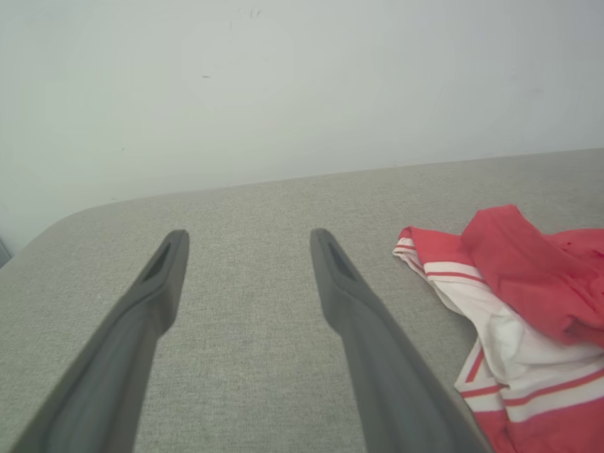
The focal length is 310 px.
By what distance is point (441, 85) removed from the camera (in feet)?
2.04

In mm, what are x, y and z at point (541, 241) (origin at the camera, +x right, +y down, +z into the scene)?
(158, 10, 220)

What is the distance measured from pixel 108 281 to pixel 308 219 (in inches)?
9.17

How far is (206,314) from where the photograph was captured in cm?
25.8

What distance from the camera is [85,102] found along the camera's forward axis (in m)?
0.55

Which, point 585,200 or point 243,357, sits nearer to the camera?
point 243,357

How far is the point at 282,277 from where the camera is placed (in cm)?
29.2

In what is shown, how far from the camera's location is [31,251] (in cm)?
38.0

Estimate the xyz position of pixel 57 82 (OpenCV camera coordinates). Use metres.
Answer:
(-0.478, -0.284, 0.528)

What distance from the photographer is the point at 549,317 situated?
20.3 cm

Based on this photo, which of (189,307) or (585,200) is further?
(585,200)

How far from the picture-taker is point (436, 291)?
27.0 centimetres

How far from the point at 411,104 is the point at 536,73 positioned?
0.25m

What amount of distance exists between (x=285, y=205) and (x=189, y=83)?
34.9 centimetres

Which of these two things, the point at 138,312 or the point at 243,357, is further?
the point at 243,357

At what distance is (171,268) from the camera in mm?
83

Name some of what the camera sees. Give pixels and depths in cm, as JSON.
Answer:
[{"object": "garment", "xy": [545, 314], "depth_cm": 20.5}]

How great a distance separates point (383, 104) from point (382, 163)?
0.13 metres
